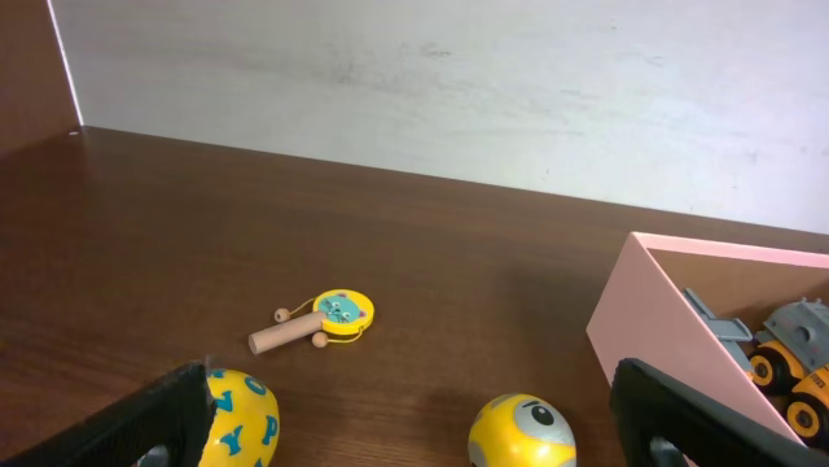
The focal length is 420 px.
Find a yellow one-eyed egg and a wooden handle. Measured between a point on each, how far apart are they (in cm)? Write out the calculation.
Yellow one-eyed egg: at (520, 433), depth ~ 21.6 cm
Wooden handle: at (283, 332), depth ~ 30.7 cm
Difference across the image ~ 15.4 cm
Depth difference = 30.7 - 21.6 = 9.1 cm
Total distance = sqrt(difference across the image**2 + depth difference**2) = sqrt(15.4**2 + 9.1**2) = 17.9 cm
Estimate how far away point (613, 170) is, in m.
0.598
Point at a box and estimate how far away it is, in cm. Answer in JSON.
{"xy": [746, 279], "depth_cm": 33.4}
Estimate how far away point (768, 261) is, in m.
0.323
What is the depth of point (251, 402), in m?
0.219
